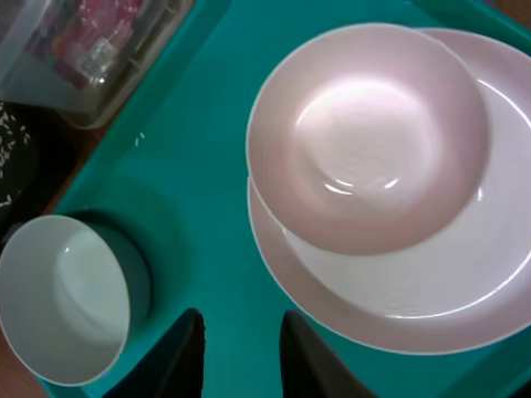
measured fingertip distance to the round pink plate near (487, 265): 0.185 m.
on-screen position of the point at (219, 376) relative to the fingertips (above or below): Below.
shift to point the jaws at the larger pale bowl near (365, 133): 0.078 m to the right / 0.014 m up.
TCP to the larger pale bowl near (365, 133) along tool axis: 0.151 m.
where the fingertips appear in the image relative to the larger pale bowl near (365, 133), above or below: Below.
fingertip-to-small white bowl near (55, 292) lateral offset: 0.156 m to the left.
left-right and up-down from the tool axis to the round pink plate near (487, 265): 0.145 m to the right / 0.053 m down.
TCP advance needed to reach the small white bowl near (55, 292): 0.166 m.
